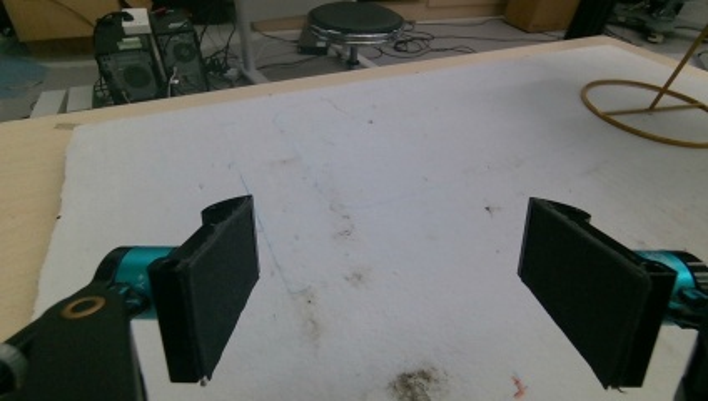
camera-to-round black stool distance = 1.150 m
